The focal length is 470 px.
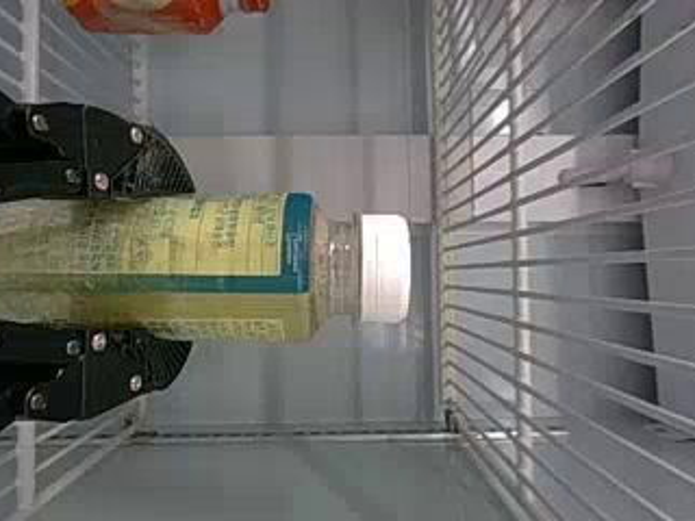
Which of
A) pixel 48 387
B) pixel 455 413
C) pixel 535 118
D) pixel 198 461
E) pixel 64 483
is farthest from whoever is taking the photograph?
pixel 535 118

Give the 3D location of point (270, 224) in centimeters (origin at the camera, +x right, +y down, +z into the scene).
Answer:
(-2.6, -1.2, 15.6)

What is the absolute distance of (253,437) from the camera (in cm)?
40.0

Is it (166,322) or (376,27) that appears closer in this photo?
(166,322)

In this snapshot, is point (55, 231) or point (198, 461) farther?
point (198, 461)

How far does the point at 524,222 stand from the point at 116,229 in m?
0.214

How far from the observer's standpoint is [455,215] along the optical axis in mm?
418

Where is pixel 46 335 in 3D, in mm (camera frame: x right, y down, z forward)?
(-73, 18, 114)

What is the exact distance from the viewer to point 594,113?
45.5 cm

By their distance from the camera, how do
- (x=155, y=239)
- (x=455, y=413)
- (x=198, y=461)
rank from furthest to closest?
(x=455, y=413) → (x=198, y=461) → (x=155, y=239)

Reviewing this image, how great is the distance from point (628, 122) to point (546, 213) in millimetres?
121

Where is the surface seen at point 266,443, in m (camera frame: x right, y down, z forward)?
(-0.068, 0.153, 0.392)

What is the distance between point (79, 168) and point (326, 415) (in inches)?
14.75

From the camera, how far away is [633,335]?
0.457 m

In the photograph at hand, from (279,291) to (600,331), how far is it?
0.411 metres

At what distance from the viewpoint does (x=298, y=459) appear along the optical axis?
362 millimetres

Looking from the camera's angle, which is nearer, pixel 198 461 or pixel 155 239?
pixel 155 239

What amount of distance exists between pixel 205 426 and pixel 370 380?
0.528ft

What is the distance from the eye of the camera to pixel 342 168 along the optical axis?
0.441 metres

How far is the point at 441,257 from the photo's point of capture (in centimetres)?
43.0

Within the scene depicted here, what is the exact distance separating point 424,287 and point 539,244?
121mm

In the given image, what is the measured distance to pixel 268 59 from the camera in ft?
1.502

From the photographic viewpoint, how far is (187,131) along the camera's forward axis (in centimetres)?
45.0
